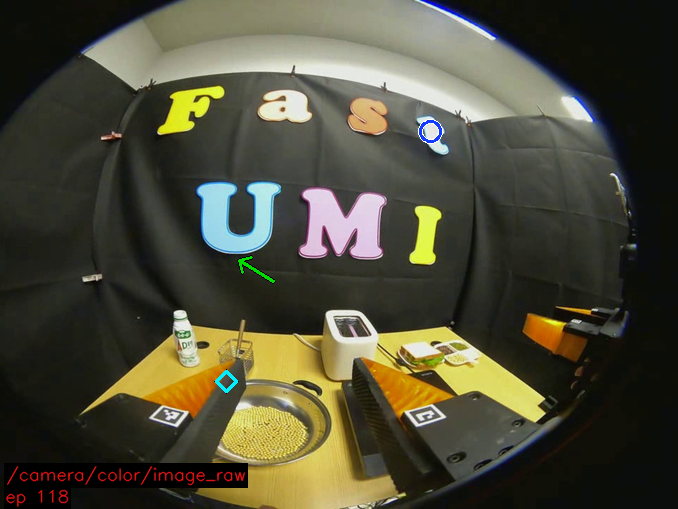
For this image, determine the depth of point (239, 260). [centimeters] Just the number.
83.6
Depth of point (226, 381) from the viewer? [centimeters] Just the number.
9.9
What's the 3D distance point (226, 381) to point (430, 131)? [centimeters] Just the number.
136.8
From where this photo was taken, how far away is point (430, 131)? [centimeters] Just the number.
100.5
